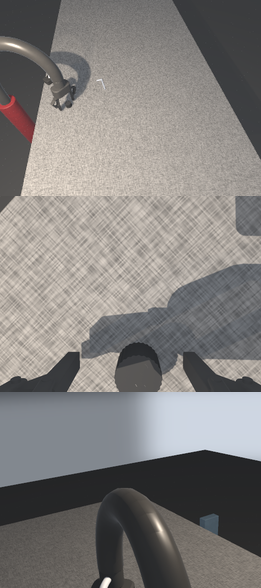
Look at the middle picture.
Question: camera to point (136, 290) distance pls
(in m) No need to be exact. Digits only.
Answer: 0.14

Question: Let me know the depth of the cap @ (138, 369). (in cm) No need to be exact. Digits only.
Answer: 12

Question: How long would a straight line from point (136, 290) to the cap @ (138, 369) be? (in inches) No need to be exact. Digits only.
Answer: 2

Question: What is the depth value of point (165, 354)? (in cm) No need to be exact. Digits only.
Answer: 14

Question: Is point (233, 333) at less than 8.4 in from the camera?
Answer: Yes

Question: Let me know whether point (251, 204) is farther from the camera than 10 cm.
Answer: Yes

